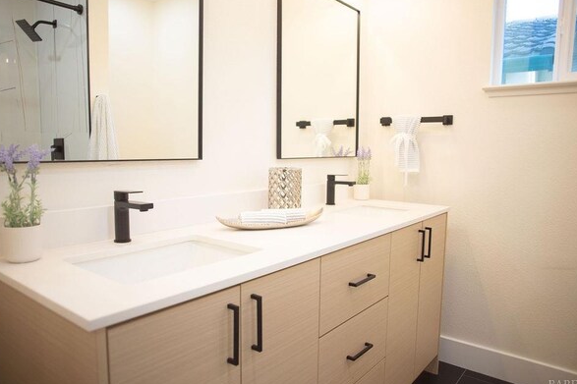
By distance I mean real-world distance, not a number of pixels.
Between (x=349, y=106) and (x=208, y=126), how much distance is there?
1.06 meters

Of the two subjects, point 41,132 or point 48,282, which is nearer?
point 48,282

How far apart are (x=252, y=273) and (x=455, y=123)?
5.66ft

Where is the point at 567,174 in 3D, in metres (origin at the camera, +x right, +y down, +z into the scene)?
(1.31, -0.08, 2.02)

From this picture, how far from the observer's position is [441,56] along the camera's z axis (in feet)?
7.65

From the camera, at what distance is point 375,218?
1.84 meters

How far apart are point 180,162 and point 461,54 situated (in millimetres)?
1604

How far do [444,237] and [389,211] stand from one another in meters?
0.31

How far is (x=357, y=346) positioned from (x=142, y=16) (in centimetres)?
134

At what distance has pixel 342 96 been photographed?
2.41 m

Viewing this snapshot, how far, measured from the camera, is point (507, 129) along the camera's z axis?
2.16 m

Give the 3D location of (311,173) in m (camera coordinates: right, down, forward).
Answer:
(0.12, -0.10, 2.26)

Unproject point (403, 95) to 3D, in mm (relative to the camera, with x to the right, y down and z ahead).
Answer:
(663, -556, 2479)

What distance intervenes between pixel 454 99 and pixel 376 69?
505 mm

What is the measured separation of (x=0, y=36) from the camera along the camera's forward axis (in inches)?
43.3

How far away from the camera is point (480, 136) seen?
2241 millimetres

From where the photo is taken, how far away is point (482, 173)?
2.25 metres

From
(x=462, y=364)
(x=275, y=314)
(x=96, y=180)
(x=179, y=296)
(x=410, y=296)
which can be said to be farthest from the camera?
(x=462, y=364)

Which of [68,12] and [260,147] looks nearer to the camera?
[68,12]

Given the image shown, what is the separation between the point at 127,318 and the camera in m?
0.77

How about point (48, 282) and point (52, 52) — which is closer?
point (48, 282)

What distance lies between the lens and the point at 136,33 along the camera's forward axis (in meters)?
1.40

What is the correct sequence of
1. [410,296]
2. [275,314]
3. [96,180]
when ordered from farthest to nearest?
[410,296] → [96,180] → [275,314]
